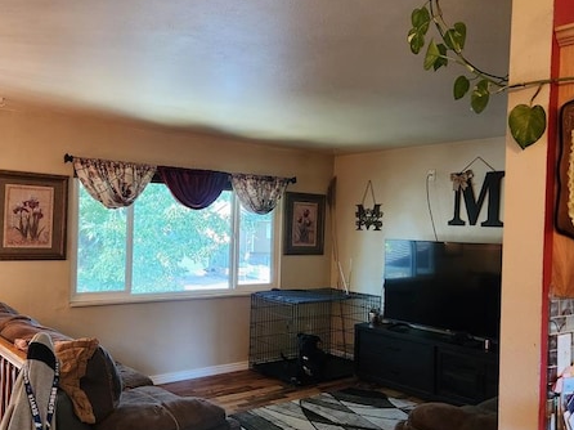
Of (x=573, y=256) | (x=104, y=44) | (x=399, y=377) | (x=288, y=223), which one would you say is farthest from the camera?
(x=288, y=223)

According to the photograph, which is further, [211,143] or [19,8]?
[211,143]

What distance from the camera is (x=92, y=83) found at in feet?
10.0

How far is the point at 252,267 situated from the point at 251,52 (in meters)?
3.22

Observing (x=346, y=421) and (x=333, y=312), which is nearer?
(x=346, y=421)

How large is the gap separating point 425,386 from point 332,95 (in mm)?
2686

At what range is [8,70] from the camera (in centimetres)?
281

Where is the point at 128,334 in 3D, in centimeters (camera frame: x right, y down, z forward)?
(-139, 105, 444)

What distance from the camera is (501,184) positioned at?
457cm

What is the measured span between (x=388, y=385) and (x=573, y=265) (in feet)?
12.2

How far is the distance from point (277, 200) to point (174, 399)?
3.04 meters

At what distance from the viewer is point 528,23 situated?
1.48 meters

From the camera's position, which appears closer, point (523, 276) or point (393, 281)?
point (523, 276)

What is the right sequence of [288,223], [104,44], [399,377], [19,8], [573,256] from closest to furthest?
[573,256], [19,8], [104,44], [399,377], [288,223]

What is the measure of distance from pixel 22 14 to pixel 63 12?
0.18 meters

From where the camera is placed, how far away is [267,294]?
5.25 m

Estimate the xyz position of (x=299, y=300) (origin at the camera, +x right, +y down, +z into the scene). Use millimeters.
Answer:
(113, 817, 4926)

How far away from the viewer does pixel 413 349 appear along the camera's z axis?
460 cm

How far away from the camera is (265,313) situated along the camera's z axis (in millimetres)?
5389

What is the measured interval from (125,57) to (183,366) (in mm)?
3129

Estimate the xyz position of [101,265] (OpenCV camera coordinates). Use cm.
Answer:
(-159, 44, 435)

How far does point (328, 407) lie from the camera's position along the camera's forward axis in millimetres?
4239

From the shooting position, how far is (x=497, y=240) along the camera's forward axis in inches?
180
